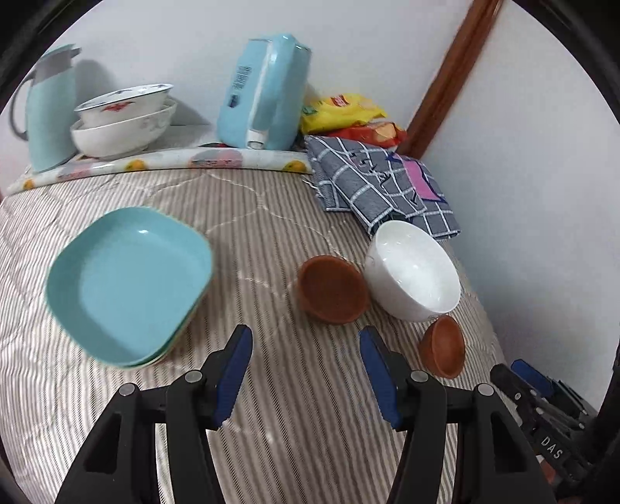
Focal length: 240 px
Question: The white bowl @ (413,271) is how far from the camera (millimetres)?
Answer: The depth is 276 millimetres.

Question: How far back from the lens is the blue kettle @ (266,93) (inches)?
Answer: Somewhere near 9.3 inches.

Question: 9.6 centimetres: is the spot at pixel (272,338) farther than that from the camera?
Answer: yep

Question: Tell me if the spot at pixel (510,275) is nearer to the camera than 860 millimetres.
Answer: yep

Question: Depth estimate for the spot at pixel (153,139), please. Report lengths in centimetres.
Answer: Roughly 27.4 centimetres.

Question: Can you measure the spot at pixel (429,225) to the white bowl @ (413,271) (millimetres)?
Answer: About 147 millimetres apart.

